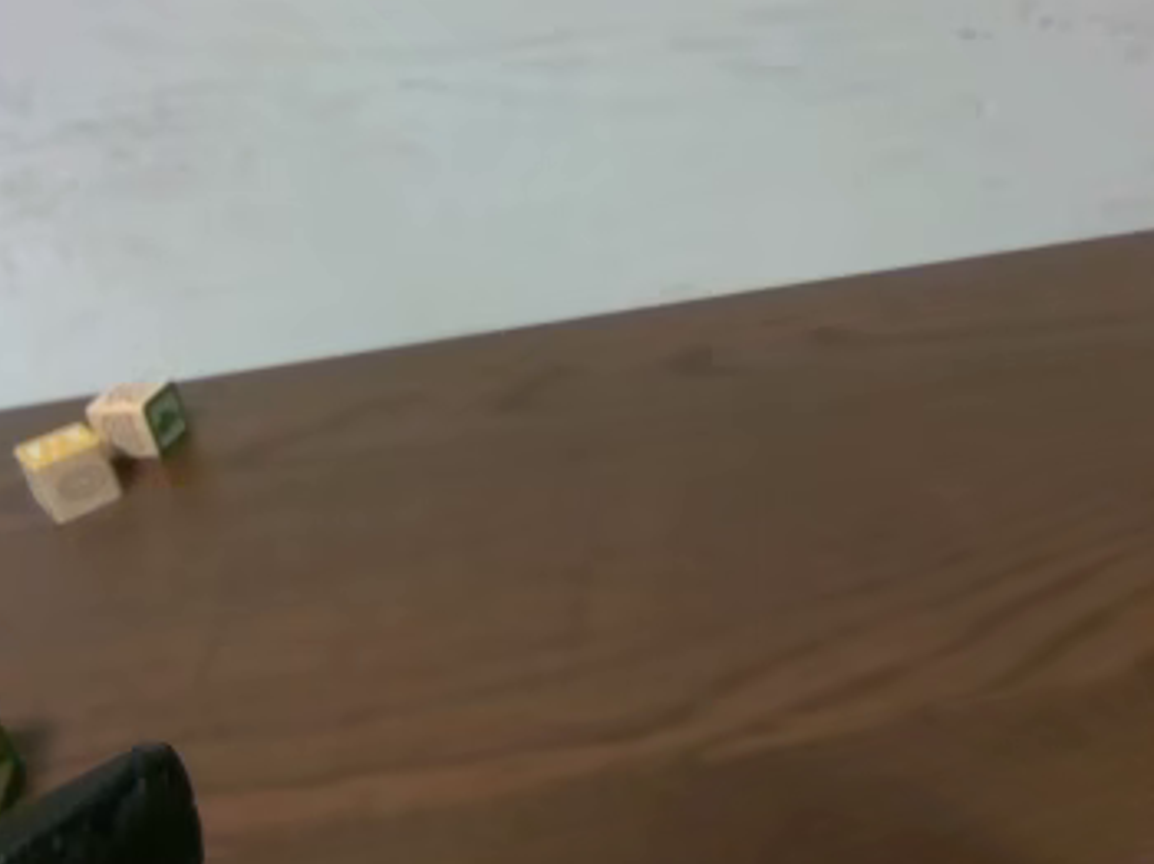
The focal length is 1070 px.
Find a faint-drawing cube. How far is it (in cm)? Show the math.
Pixel: (64, 460)
Edge pixels: (55, 434), (83, 512)
Size in pixels = √((83 - 55)² + (512 - 434)²) = 83 px
Actual size ≈ 3.6 cm
Distance from the camera = focal length × actual size / size in pixels = 1070 × 3.6 / 83 = 46.4 cm
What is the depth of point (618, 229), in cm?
60.0
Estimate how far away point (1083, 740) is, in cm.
31.9
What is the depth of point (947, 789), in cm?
30.8
